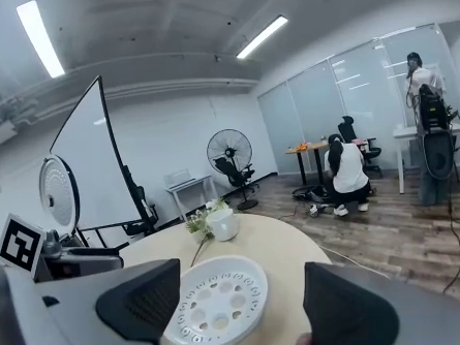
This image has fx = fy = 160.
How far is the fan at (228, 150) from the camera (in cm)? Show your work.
Actual size ≈ 77.0 cm
Edges: (207, 150), (251, 150)
Size in pixels = 251 − 207 = 44 px
Depth = focal length × actual size ÷ size in pixels = 160 × 77.0 ÷ 44 = 280.0 cm
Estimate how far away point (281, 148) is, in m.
4.162
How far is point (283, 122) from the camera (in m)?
3.785
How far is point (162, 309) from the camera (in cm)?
6.4
